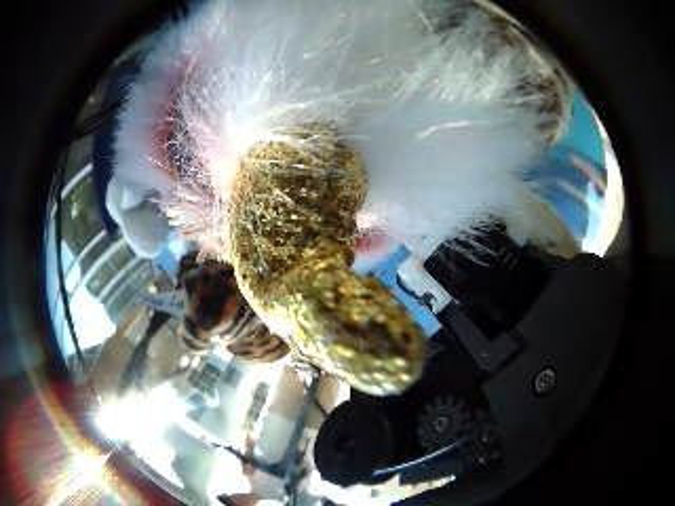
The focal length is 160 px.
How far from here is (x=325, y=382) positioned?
754 mm

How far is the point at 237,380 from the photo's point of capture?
10.16 inches

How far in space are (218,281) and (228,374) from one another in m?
0.363

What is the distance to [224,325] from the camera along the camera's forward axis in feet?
0.294

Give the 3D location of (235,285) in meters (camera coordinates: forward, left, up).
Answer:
(0.101, 0.072, -0.026)

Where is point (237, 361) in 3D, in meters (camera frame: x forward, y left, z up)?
(0.299, 0.241, -0.274)

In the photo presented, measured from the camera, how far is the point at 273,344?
134 mm

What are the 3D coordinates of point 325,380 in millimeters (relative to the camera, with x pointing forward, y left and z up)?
(764, 60, -761)

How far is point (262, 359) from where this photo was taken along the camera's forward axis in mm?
137

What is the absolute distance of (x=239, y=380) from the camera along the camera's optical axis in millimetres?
259

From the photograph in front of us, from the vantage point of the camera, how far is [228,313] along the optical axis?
0.092m

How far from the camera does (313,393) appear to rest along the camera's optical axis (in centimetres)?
65.7

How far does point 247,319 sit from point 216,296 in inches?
1.26

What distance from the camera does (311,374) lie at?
0.615m
